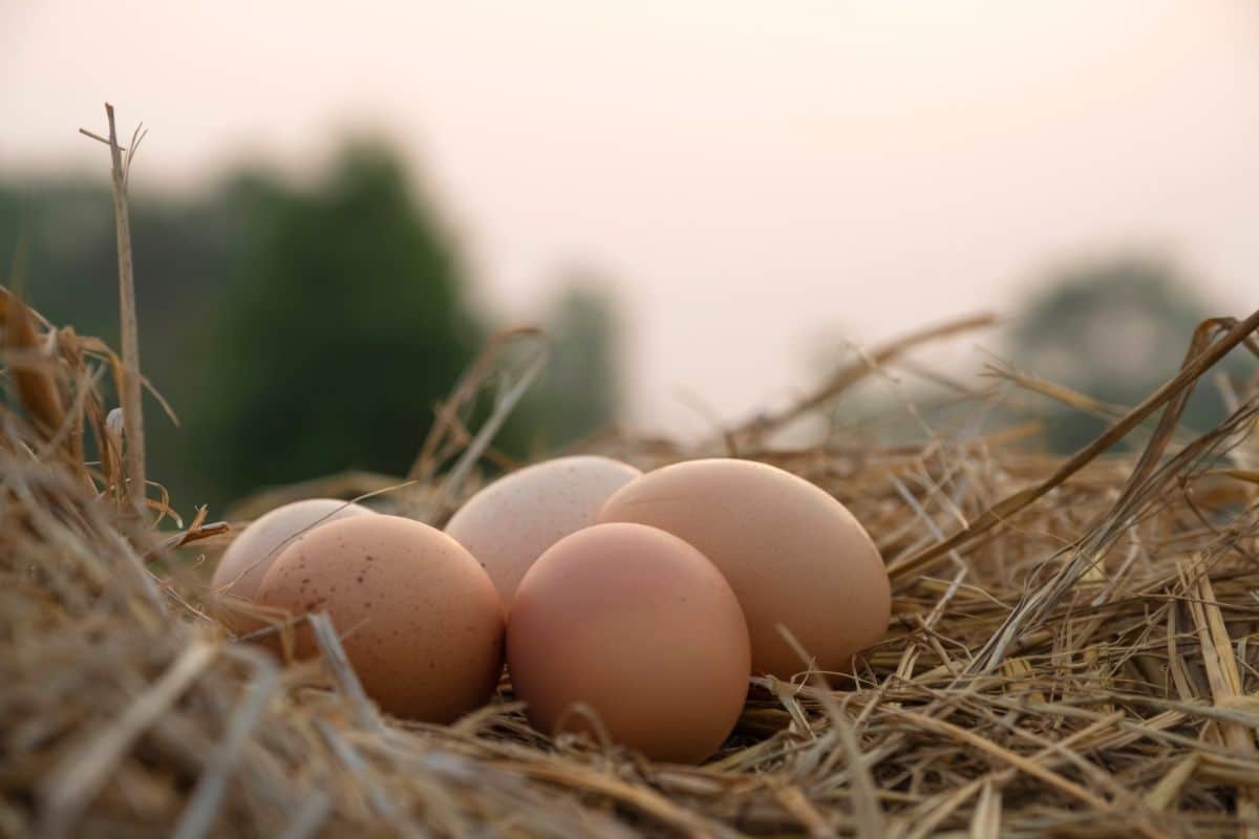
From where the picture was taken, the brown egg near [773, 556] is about 32.1 cm away.
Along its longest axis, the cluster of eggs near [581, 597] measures 12.0 cm.
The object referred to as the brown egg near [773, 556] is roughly 5.3 cm long.
